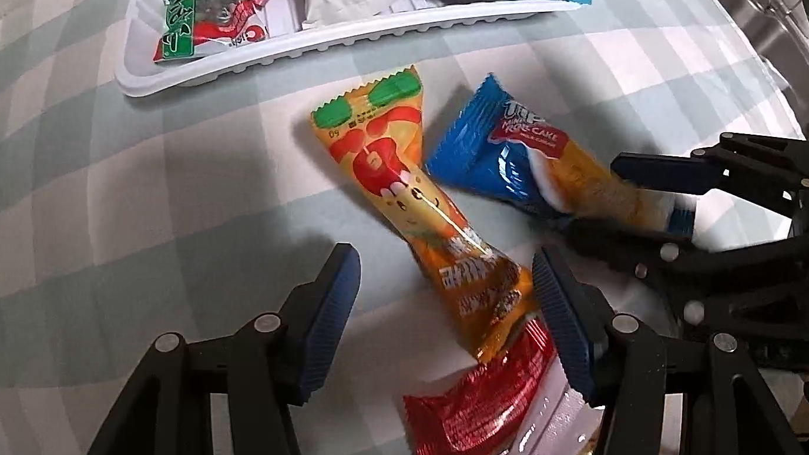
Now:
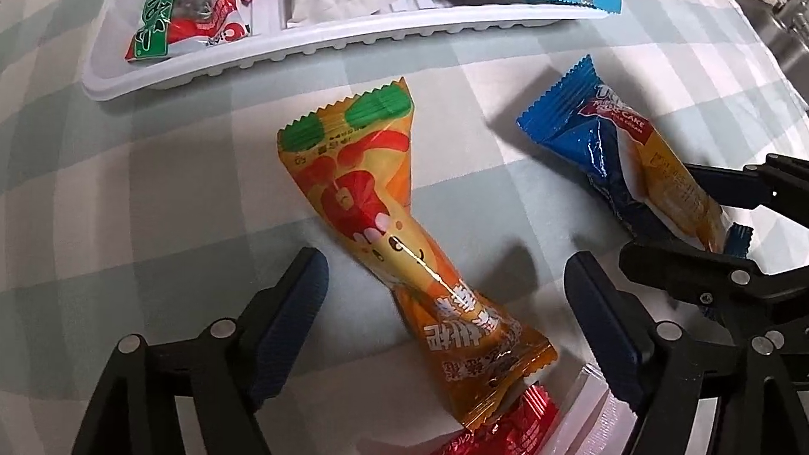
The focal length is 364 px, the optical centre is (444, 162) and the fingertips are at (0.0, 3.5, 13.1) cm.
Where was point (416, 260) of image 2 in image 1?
[433, 207]
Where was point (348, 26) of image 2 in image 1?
[356, 26]
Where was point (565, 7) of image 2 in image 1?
[542, 1]
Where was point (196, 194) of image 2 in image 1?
[232, 175]
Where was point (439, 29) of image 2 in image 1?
[433, 25]
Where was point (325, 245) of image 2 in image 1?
[352, 211]
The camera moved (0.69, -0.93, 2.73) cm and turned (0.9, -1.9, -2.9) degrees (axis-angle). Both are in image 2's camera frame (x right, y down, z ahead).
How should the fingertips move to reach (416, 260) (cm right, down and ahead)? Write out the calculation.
Match in image 1: (433, 207)
Lens distortion: small
Corrected for the turn = (433, 207) rotated by (-0.9, 1.9, 2.9) degrees = (443, 212)
Parallax in y = 212 - 260 = -48 px
Pixels from centre = 212 - 162 = 50 px
Depth = (focal length * move down - pixels from centre * move ahead) / parallax = (364 * (-0.93) - 50 * 2.73) / (-48) = (-338.52 - 136.5) / (-48) = -475.02 / (-48) = 9.9 cm
Right of the camera = (x - centre x) * depth / focal length = (416 - 444) * 9.9 / 364 = -0.8 cm
Down from the camera = (y - centre y) * depth / focal length = (260 - 162) * 9.9 / 364 = 2.7 cm
From the fingertips = (right, down, depth) - fingertips = (-0.8, 2.7, 9.9) - (0.0, 3.5, 13.1) = (-0.8, -0.8, -3.2) cm
Would the fingertips close on that exact spot? maybe
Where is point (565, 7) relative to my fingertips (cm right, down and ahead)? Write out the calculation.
Match in image 1: (542, 1)
Lens distortion: too large to triangulate
Estimated depth ≈ 16.5 cm
Right of the camera ≈ 6.1 cm
Down from the camera ≈ -7.8 cm
From the fingertips = (right, down, depth) - fingertips = (6.1, -7.8, 16.5) - (0.0, 3.5, 13.1) = (6.1, -11.3, 3.4) cm
Would the fingertips close on that exact spot? no
